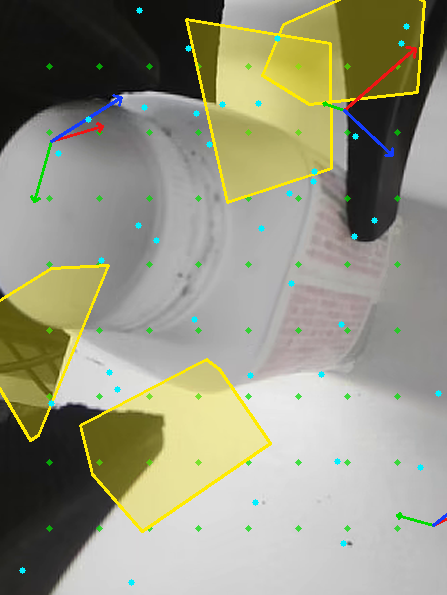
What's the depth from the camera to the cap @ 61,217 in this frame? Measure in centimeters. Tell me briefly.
That's 11.2 cm.
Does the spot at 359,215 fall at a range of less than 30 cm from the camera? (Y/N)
Y
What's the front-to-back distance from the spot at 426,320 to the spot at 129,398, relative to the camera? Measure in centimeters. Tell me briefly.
The spot at 129,398 is 5.1 cm farther back.
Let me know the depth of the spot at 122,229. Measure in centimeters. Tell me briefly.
10.7 cm.
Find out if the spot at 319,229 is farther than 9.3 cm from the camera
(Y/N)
Y
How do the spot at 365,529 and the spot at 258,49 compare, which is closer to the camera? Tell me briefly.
the spot at 365,529
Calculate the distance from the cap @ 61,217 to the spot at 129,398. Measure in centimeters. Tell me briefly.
Estimated: 14.9 cm.
